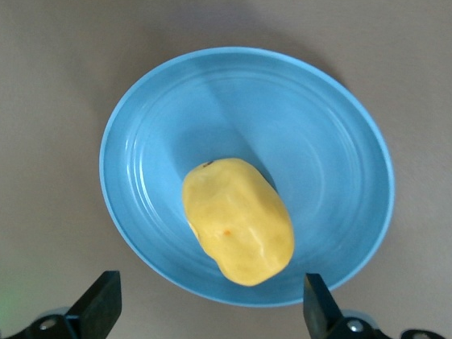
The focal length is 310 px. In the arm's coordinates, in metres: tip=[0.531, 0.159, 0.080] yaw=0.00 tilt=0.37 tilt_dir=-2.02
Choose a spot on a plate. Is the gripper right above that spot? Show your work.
Plate: pixel (259, 106)
Going straight down, the gripper lands at: (224, 245)
Error right in the picture ≈ 0.015 m
Error up in the picture ≈ 0.074 m
Picture right, in the arm's axes = (cos(yaw), sin(yaw)) = (cos(0.00), sin(0.00)) = (1.000, 0.000)
Picture up, in the arm's axes = (-sin(yaw), cos(yaw)) = (0.000, 1.000)
Move = error right × picture right + error up × picture up = 0.015 × (1.000, 0.000) + 0.074 × (0.000, 1.000) = (0.015, 0.074) m
Target = tip + move = (0.531, 0.159) + (0.015, 0.074) = (0.546, 0.233) m
Length of the move = √(0.015² + 0.074²) = 0.076 m
Lined up (within 0.02 m)? 0.076 ≥ 0.02, so no
